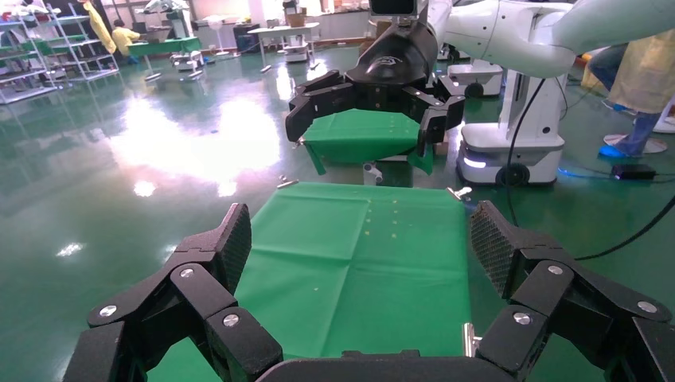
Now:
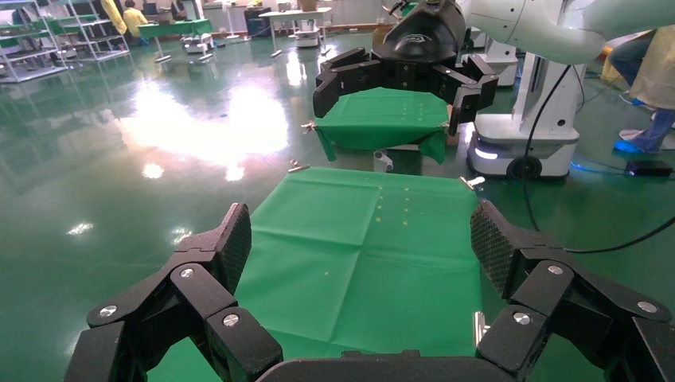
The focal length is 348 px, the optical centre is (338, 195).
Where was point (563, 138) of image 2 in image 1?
[549, 145]
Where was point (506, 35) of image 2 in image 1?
[481, 51]
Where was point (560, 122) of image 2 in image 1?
[545, 130]
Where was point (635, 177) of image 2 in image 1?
[621, 181]
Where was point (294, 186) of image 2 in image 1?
[284, 202]
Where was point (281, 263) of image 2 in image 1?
[271, 279]
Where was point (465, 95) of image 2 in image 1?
[431, 116]
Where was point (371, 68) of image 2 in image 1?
[344, 90]
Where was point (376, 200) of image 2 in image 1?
[365, 214]
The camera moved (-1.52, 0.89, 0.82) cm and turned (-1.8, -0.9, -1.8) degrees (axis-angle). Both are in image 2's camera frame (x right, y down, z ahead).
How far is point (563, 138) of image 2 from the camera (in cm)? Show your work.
In image 1: (549, 145)
Lens distortion: small
With the camera's turn undone = (549, 145) rotated by (1.8, 0.9, 1.8) degrees = (559, 140)
Disparity in x = 559 − 563 = -4 px, too small to triangulate
Depth by eye ≈ 167.2 cm
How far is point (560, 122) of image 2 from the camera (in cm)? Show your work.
In image 1: (545, 130)
Lens distortion: small
With the camera's turn undone = (545, 130) rotated by (1.8, 0.9, 1.8) degrees = (556, 125)
Disparity in x = 556 − 560 = -4 px, too small to triangulate
Depth by eye ≈ 168.0 cm
